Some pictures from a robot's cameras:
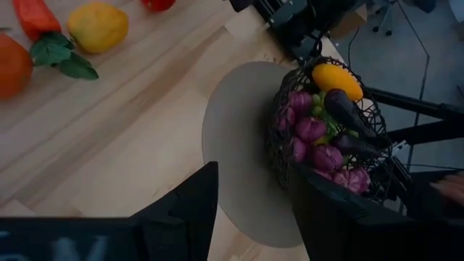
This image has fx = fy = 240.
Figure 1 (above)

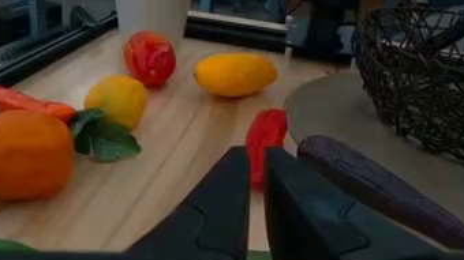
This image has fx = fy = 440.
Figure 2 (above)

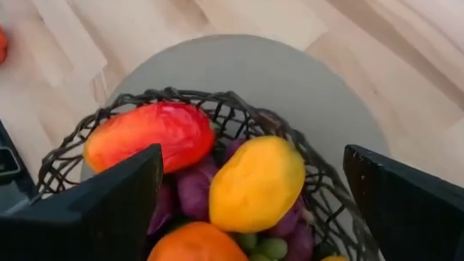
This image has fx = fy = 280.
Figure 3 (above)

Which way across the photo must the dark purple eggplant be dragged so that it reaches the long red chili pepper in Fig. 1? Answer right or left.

left

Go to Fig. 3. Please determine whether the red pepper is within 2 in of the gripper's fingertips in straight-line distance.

nope

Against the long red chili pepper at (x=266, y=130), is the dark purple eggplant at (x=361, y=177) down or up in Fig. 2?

down

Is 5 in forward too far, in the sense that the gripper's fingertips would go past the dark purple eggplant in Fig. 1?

nope

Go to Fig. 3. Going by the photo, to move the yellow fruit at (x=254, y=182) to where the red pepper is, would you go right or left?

left

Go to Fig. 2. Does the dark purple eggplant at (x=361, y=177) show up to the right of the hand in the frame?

yep

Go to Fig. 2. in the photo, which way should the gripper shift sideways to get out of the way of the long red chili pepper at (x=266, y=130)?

left

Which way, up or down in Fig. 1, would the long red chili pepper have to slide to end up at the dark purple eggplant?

down

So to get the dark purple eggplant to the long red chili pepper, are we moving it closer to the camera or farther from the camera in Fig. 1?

closer

